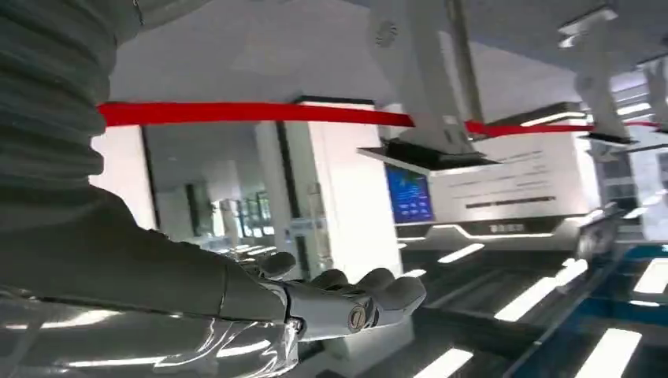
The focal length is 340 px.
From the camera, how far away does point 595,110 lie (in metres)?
2.516
